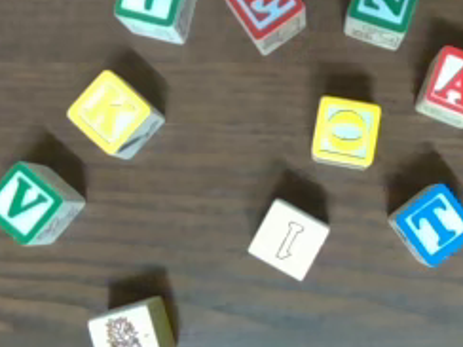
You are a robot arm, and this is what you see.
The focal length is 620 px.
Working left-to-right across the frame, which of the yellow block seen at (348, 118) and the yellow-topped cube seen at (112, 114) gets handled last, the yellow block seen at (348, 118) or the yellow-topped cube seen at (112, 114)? the yellow block
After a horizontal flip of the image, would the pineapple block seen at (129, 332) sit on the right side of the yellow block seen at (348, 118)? yes
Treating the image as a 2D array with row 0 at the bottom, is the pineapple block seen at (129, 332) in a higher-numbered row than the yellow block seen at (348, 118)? no
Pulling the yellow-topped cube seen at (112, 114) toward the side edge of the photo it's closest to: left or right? left
